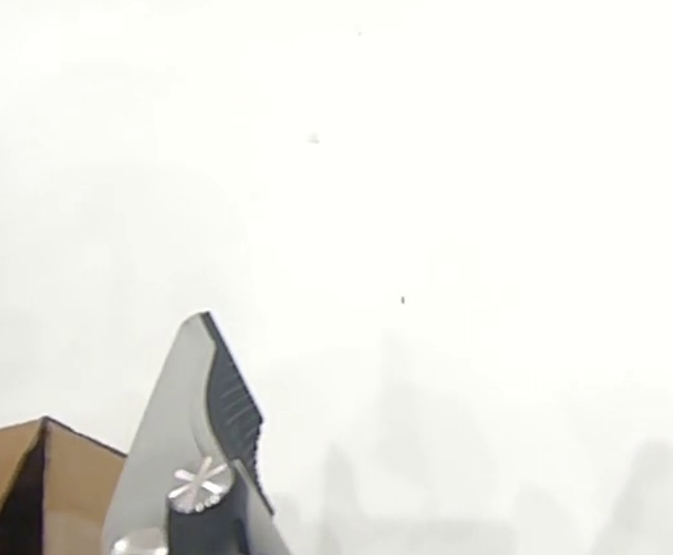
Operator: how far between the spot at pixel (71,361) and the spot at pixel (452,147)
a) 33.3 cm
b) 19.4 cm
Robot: b
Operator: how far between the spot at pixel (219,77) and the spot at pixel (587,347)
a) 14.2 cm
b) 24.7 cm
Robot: b
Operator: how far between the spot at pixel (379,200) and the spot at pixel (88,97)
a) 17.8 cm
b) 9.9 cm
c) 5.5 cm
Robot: a
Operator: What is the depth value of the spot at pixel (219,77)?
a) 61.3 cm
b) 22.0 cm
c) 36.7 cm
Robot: c
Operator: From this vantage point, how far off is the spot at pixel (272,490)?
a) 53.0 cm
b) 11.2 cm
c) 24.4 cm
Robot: c
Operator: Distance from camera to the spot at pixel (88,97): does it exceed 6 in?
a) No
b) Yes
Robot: b
